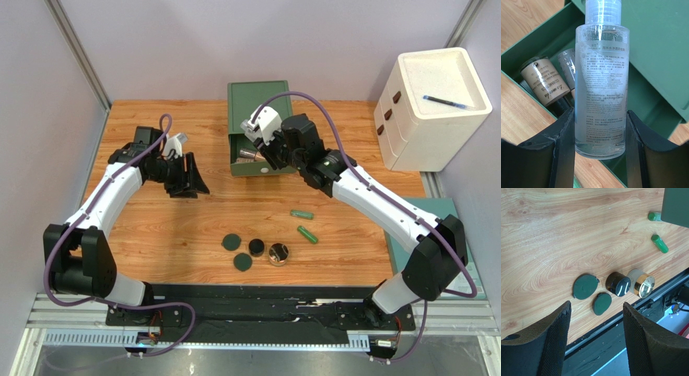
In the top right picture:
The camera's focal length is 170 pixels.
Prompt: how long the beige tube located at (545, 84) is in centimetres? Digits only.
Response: 5.3

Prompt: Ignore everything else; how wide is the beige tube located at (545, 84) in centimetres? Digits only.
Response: 3.4

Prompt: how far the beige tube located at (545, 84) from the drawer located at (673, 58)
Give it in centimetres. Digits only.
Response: 14.9

